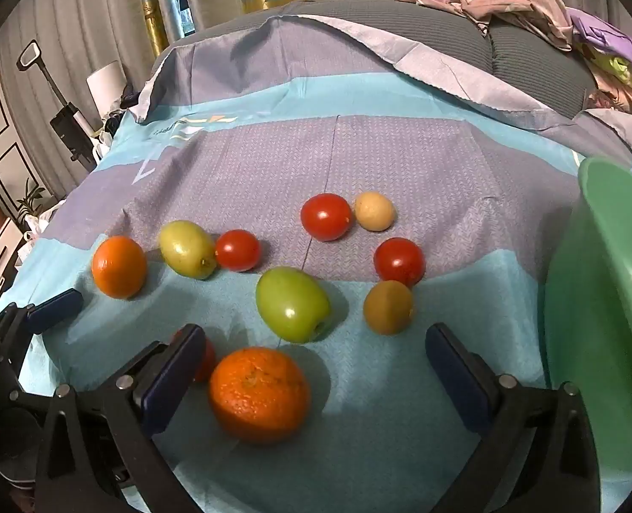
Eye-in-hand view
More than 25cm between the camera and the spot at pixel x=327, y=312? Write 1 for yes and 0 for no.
0

